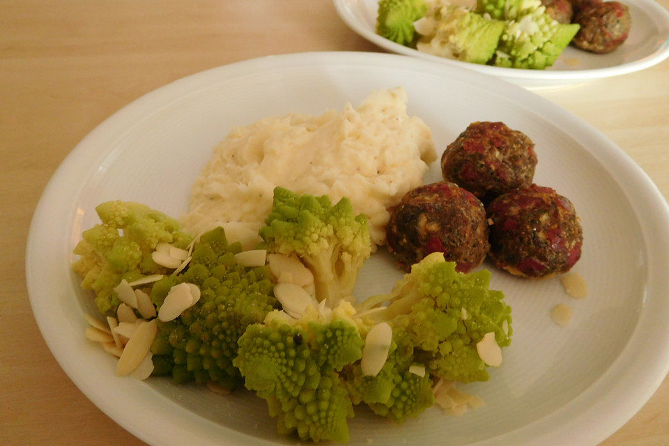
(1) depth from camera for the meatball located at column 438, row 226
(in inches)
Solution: 10.5
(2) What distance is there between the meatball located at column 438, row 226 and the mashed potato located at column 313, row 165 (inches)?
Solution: 2.7
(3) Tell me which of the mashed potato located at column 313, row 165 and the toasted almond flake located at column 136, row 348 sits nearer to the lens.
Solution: toasted almond flake
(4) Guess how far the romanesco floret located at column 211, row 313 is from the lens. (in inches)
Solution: 8.8
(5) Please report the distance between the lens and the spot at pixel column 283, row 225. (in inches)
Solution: 9.6
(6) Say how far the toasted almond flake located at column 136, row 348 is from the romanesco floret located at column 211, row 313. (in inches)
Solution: 1.1
